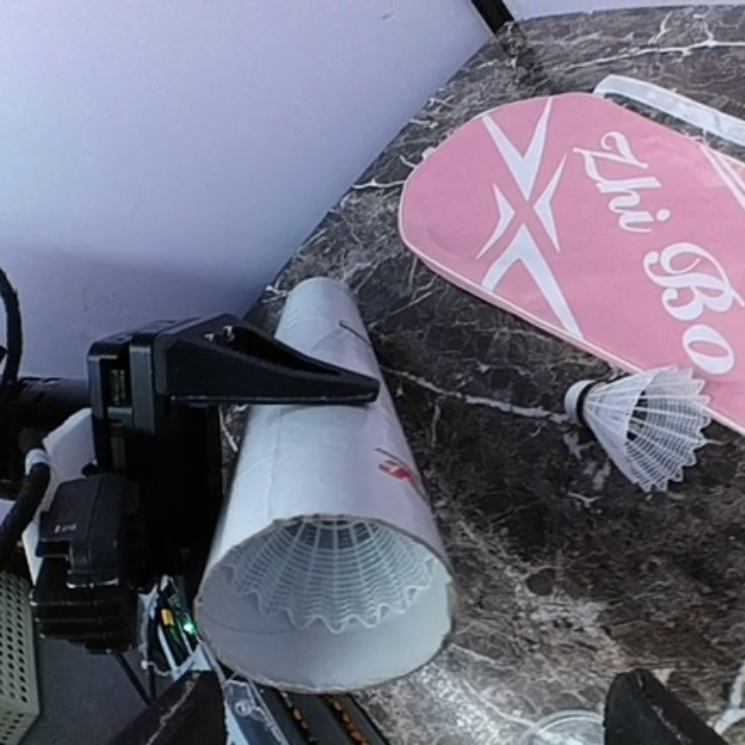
> Measure how far the shuttlecock located at (x=650, y=415) is from the gripper's fingertips.
1) 215.0 centimetres
2) 51.4 centimetres
3) 25.1 centimetres
4) 105.1 centimetres
3
> does the pink cover located at (x=577, y=213) fall within 30 centimetres of gripper tips
1) Yes
2) No
2
